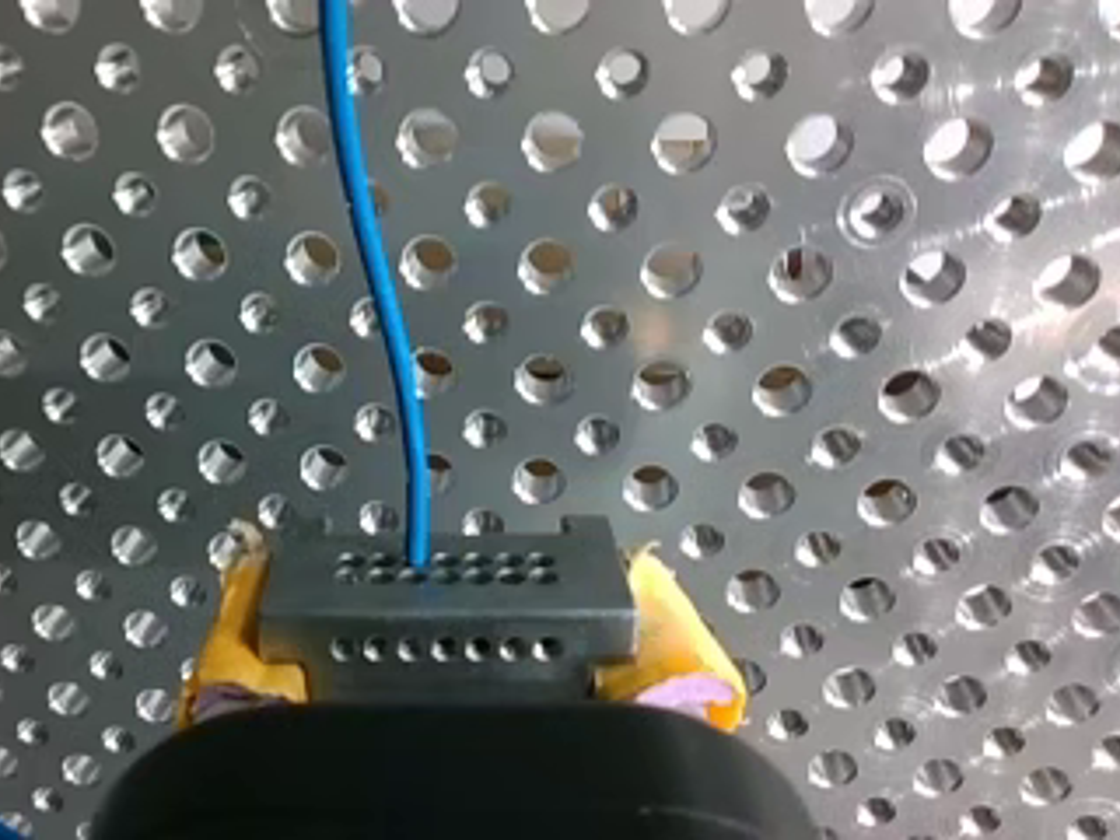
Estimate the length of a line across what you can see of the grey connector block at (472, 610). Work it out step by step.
Physical span ≈ 4.0 cm
Opposite edges: (260, 610), (631, 610)
Span in pixels = 631 - 260 = 371 px
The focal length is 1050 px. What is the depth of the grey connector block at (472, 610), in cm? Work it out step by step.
Distance = focal length * physical span / span in pixels = 1050 * 4.0 / 371 = 11.3 cm
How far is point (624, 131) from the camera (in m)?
0.165
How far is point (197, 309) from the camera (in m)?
0.188
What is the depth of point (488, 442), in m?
0.192
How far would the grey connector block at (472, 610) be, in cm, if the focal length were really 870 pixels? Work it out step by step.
Distance = focal length * physical span / span in pixels = 870 * 4.0 / 371 = 9.4 cm
